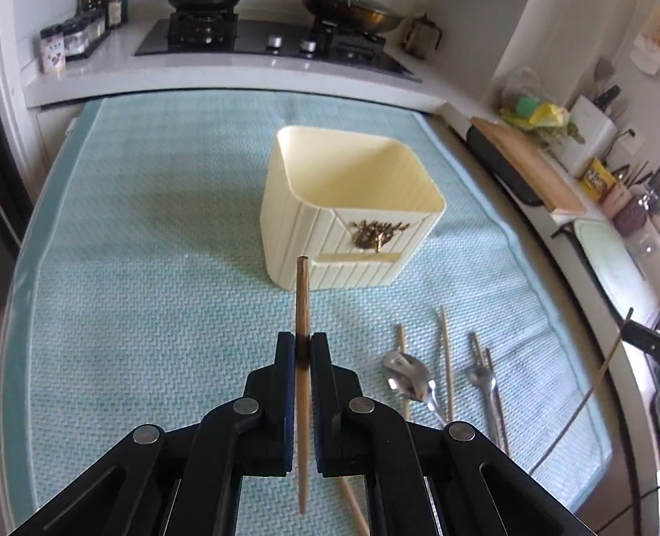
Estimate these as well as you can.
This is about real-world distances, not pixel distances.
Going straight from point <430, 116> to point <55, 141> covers nine hundred twenty-five millimetres.
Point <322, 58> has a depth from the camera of six hundred sixty-two millimetres.
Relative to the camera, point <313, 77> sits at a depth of five hundred ninety-nine millimetres.
